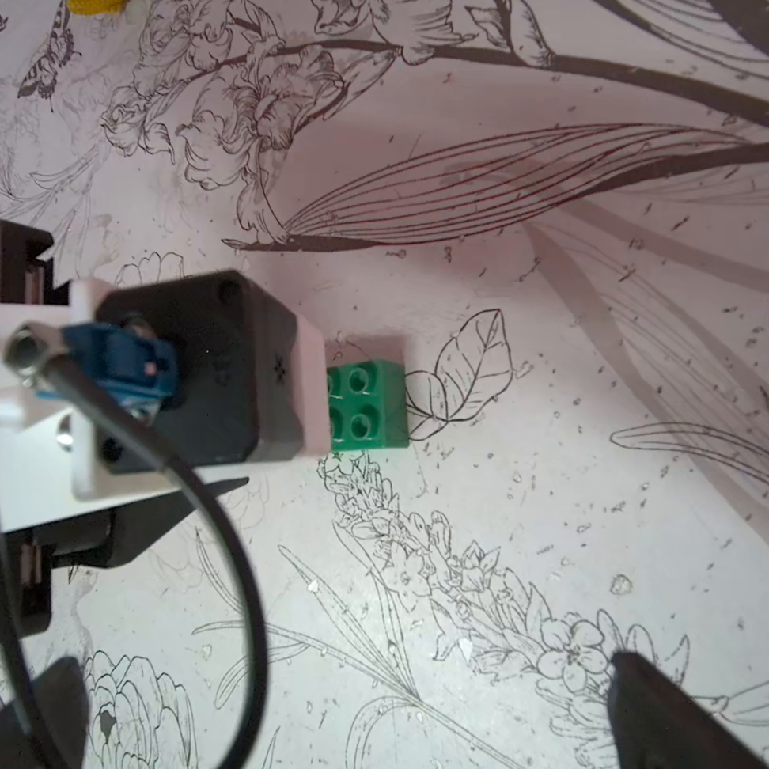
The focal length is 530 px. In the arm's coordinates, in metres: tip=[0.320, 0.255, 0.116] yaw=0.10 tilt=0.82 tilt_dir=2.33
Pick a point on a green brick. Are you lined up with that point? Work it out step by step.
Green brick: pixel (366, 388)
Going straight down, the gripper lands at: (349, 688)
Offset right in the picture ≈ -0.048 m (as if seen from straight overhead; perspective puts the point's pixel right of the landing spot)
Offset up in the picture ≈ 0.065 m
Picture right, in the arm's axes = (cos(yaw), sin(yaw)) = (cos(0.10), sin(0.10)) = (0.995, 0.100)
Picture up, in the arm's axes = (-sin(yaw), cos(yaw)) = (-0.100, 0.995)
Move = offset right × picture right + offset up × picture up = -0.048 × (0.995, 0.100) + 0.065 × (-0.100, 0.995) = (-0.054, 0.060) m
Target = tip + move = (0.320, 0.255) + (-0.054, 0.060) = (0.266, 0.315) m
Distance to move = √((-0.054)² + 0.060²) = 0.081 m
Lined up (within 0.02 m)? 0.081 ≥ 0.02, so no
